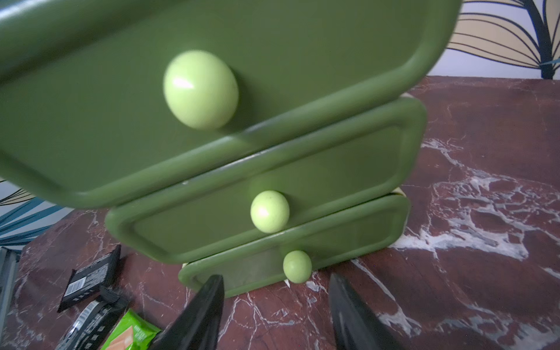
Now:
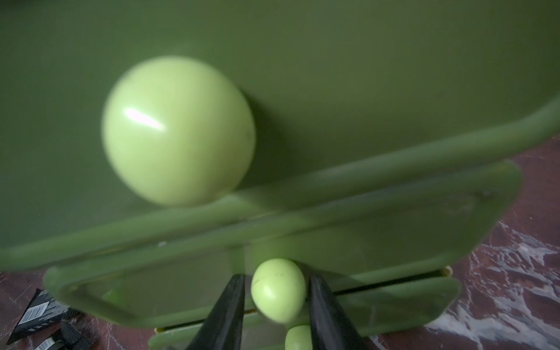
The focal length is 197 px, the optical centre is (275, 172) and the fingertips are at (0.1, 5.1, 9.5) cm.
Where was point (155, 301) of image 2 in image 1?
[183, 237]
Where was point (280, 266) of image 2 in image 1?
[269, 193]
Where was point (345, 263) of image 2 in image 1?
[317, 192]
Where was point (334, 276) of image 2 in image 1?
[311, 204]
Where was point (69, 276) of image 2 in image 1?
[123, 215]
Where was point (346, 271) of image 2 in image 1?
[319, 200]
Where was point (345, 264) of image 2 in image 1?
[317, 193]
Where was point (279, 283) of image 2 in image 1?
[266, 201]
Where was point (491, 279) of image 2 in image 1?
[447, 207]
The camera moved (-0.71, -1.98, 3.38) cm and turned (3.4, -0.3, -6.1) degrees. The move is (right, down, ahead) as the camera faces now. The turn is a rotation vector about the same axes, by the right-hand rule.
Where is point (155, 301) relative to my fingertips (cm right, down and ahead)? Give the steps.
Same point in image 1: (183, 237)
Lens distortion: small
With the camera's turn undone = (183, 237) rotated by (-3.4, 0.3, 6.1) degrees = (175, 240)
Disparity in y = 240 - 301 = -61 px
Pixels from centre = 240 - 172 = 68 px
Depth = (focal length · move down - pixels from centre · move ahead) / disparity = (197 · (-1.98) - 68 · 3.38) / (-61) = (-390.06 - 229.84) / (-61) = -619.9 / (-61) = 10.2 cm
Right of the camera ≈ -6.2 cm
Down from the camera ≈ 6.2 cm
From the fingertips = (right, down, depth) - fingertips = (-6.2, 6.2, 10.2) - (0.1, 5.1, 9.5) = (-6.3, 1.1, 0.7) cm
Would the fingertips close on that exact spot? no
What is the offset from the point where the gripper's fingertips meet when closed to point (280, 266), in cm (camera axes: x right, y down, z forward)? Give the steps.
Same point in image 1: (269, 193)
Lens distortion: small
With the camera's turn undone = (269, 193) rotated by (-3.4, 0.3, 6.1) degrees = (267, 204)
Disparity in y = 204 - 266 = -62 px
Pixels from centre = 204 - 172 = 32 px
Depth = (focal length · move down - pixels from centre · move ahead) / disparity = (197 · (-1.98) - 32 · 3.38) / (-62) = (-390.06 - 108.16) / (-62) = -498.22 / (-62) = 8.0 cm
Right of the camera ≈ 0.2 cm
Down from the camera ≈ 3.6 cm
From the fingertips = (right, down, depth) - fingertips = (0.2, 3.6, 8.0) - (0.1, 5.1, 9.5) = (0.1, -1.5, -1.5) cm
Would the fingertips close on that exact spot? no
